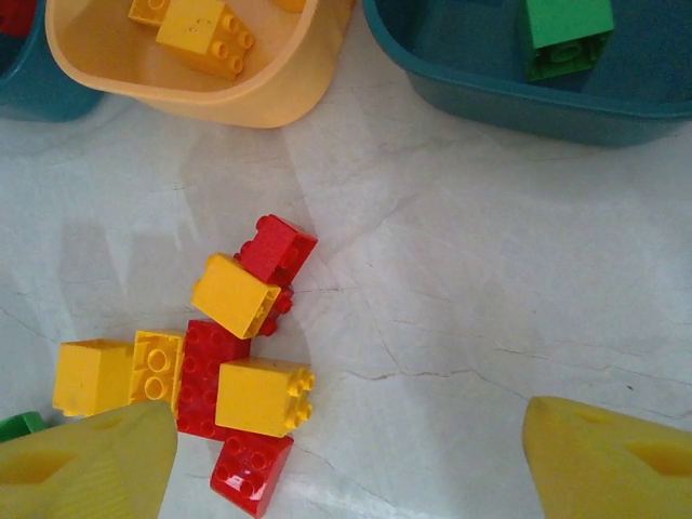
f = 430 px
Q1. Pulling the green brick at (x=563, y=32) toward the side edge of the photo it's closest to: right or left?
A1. right

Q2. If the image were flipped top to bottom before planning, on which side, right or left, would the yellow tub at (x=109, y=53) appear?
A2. left

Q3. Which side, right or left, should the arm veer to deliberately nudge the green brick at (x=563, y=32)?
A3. right

